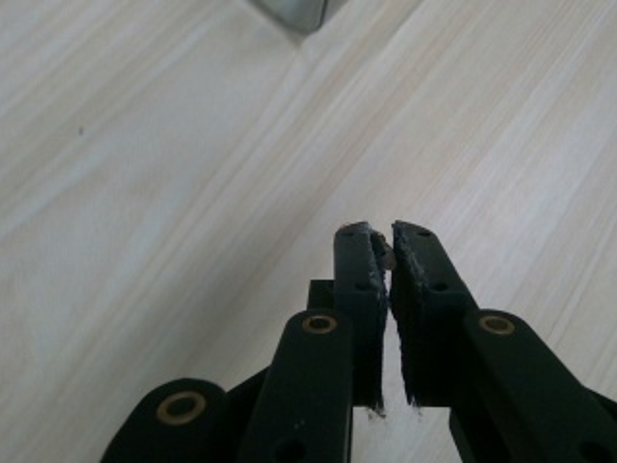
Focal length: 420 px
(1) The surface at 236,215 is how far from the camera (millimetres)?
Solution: 153 millimetres
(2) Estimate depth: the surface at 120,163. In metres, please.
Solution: 0.151 metres
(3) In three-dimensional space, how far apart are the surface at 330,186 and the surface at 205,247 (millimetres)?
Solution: 50 millimetres
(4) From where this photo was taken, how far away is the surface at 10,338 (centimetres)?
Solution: 14.0 centimetres
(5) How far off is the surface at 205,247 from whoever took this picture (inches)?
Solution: 5.9 inches
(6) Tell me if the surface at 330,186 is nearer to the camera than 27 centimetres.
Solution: yes
